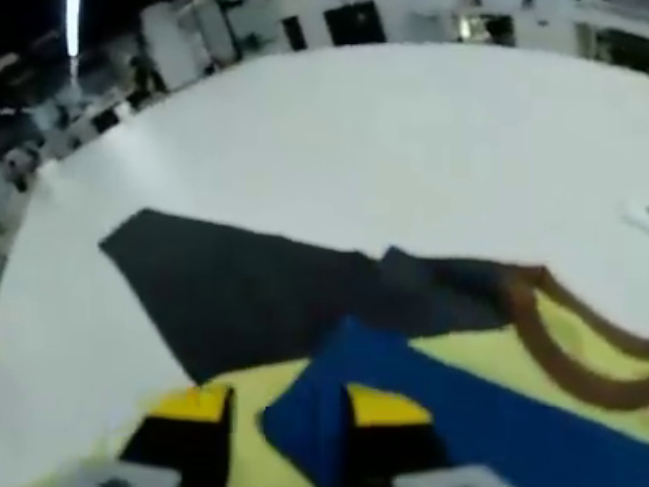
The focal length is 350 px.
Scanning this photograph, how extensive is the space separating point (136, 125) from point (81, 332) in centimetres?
103.2

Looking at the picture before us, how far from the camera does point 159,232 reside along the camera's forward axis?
37.4cm

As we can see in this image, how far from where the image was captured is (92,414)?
7.52 inches

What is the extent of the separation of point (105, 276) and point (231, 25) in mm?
5314

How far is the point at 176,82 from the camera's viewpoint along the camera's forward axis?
451.0 centimetres

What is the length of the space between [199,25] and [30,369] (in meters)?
5.635

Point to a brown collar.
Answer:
(585, 345)

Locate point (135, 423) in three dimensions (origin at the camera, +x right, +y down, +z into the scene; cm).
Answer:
(-12.3, 12.5, 18.4)

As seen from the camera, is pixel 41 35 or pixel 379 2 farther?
pixel 41 35

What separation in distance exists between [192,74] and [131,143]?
4667mm

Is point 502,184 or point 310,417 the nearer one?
point 310,417

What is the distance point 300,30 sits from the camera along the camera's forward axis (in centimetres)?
268.7

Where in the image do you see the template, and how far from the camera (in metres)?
[233,287], 0.269 metres

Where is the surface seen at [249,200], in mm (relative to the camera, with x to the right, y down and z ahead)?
(-84, -48, 381)

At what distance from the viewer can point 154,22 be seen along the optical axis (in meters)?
3.966

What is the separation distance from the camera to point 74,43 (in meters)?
3.390

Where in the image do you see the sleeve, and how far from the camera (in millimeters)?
(512, 443), 129 millimeters

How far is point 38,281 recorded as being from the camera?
0.367 m

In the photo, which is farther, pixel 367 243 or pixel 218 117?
pixel 218 117

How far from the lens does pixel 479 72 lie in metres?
0.574
